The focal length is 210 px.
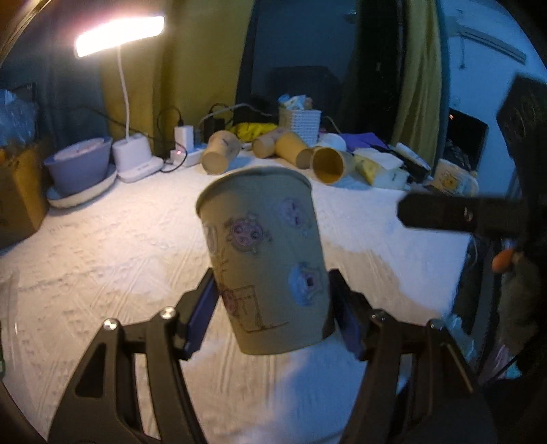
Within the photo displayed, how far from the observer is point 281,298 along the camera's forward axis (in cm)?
8.5

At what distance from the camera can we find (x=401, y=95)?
0.855 meters

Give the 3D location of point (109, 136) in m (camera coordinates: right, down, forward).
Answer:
(-0.367, -0.191, 0.337)

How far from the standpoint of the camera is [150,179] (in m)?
0.359

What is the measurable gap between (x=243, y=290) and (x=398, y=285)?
18.6 cm

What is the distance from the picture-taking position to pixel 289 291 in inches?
3.39

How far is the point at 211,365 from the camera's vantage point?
0.118 meters

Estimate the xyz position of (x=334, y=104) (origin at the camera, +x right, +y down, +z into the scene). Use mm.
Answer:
(325, -607, 933)

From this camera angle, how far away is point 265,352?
83 mm

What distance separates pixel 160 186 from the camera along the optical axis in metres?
0.335

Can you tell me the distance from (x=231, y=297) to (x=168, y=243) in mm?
163

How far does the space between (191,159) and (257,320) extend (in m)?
0.416

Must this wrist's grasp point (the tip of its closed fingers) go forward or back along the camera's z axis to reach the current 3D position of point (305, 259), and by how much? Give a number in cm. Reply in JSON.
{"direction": "back", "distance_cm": 3.7}

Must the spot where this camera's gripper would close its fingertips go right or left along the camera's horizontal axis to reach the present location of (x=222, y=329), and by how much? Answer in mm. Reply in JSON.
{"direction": "left", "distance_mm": 39}

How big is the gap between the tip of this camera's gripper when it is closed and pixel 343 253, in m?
0.130

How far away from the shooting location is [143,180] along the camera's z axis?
13.99 inches

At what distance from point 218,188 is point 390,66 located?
4.379 feet

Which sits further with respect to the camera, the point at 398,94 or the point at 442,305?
the point at 398,94

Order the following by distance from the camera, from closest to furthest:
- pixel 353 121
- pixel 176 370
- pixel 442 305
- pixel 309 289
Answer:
1. pixel 176 370
2. pixel 309 289
3. pixel 442 305
4. pixel 353 121

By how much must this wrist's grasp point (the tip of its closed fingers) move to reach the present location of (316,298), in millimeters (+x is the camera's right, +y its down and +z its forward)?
(20, 0, -41)

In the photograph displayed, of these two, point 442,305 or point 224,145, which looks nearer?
point 442,305

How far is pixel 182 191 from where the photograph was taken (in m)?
0.327

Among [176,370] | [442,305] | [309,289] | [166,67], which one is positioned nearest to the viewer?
[176,370]

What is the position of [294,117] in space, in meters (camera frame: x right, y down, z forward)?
(0.060, -0.285, 0.523)

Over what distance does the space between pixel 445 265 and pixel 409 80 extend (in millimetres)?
1142

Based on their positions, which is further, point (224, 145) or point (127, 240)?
point (224, 145)
